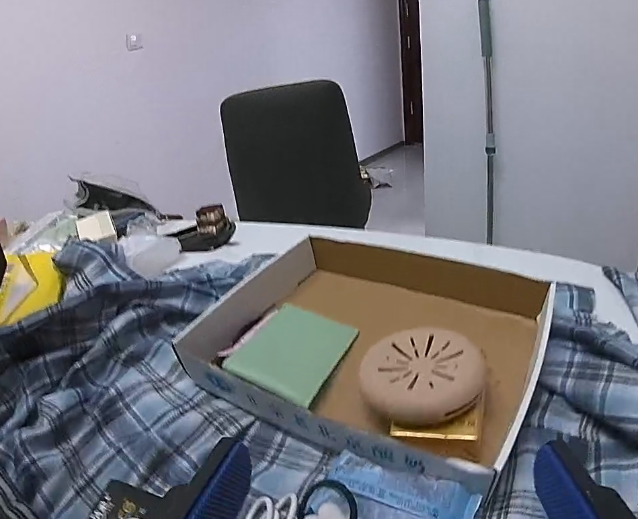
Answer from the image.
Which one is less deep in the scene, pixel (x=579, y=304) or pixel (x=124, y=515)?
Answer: Pixel (x=124, y=515)
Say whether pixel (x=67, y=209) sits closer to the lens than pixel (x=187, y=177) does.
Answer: Yes
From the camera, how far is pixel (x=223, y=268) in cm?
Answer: 45.2 cm
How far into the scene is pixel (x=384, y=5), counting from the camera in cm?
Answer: 339.7 cm
